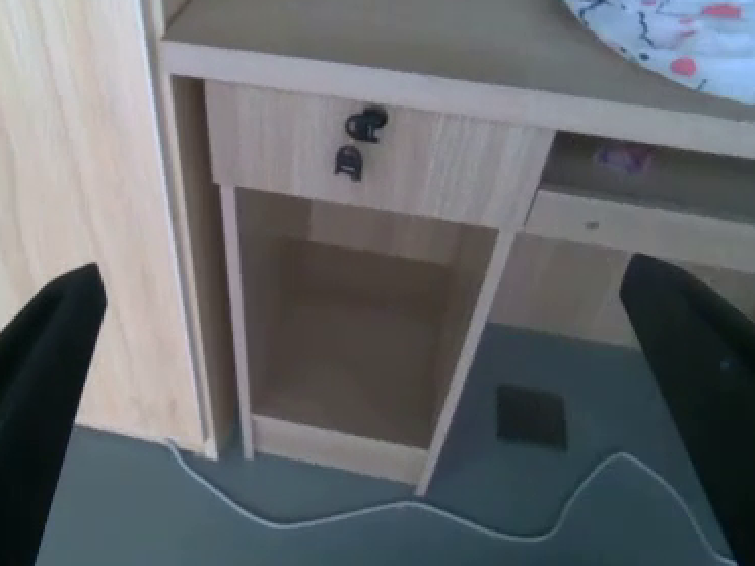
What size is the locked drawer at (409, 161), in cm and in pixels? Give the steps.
Physical size ≈ 28.3 cm
Edges: (209, 131), (536, 180)
Size in the image = sqrt((536 - 209)^2 + (180 - 131)^2) = 331 px
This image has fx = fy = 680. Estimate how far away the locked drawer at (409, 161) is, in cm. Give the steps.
Depth = focal length * physical size / size in the image = 680 * 28.3 / 331 = 58.1 cm
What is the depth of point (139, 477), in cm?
101.6
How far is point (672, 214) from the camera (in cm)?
56.2
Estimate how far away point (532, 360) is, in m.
1.166
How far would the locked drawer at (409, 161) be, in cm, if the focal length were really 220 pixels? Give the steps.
Depth = focal length * physical size / size in the image = 220 * 28.3 / 331 = 18.8 cm
